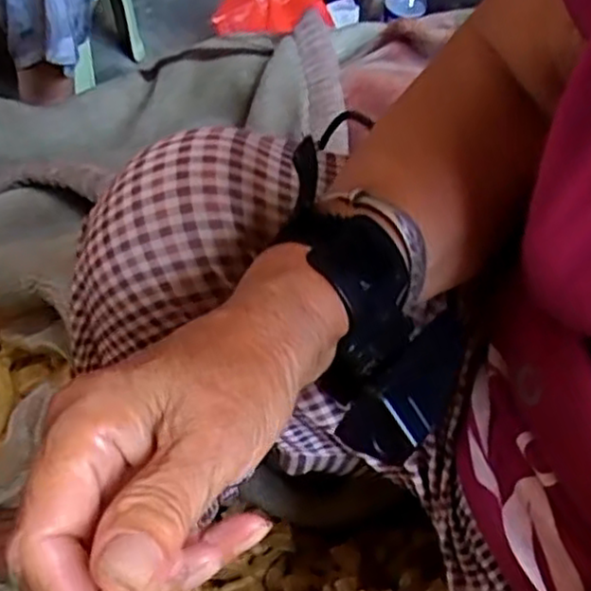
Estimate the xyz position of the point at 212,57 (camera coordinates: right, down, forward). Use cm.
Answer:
(-10.8, -30.5, 95.0)

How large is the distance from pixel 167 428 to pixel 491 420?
0.638 ft

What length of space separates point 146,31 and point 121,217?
1.216 metres

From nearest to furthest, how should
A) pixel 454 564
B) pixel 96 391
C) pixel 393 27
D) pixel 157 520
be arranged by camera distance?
pixel 157 520 < pixel 96 391 < pixel 454 564 < pixel 393 27

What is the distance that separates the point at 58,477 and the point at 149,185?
0.161 m

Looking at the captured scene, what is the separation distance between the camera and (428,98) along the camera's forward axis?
0.317m

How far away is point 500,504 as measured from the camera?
0.330 metres

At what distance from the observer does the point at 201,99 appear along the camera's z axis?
3.013ft

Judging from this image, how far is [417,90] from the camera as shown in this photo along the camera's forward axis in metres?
0.330

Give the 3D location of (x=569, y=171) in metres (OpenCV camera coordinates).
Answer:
(0.096, -0.043, 0.260)

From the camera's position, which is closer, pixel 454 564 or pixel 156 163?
pixel 156 163

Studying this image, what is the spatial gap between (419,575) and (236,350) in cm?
41.3

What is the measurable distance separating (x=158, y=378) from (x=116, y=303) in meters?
0.134

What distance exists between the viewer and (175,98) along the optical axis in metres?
0.925

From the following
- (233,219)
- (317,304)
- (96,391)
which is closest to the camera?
(96,391)

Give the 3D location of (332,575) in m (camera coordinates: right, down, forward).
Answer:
(0.031, 0.234, 0.585)

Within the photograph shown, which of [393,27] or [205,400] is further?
[393,27]

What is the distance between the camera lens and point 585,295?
25.4 centimetres

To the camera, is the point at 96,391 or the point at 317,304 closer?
the point at 96,391

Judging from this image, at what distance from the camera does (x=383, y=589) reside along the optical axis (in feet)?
1.838

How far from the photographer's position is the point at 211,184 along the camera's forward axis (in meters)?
0.316

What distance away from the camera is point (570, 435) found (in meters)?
0.288

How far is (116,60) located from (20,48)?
413 millimetres
